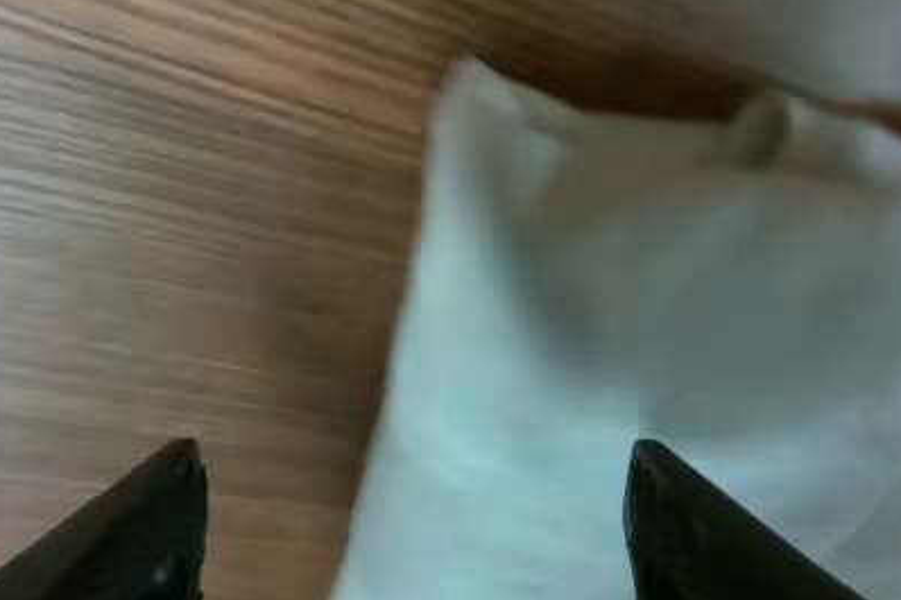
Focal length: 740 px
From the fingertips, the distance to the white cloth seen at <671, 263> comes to 7 cm.
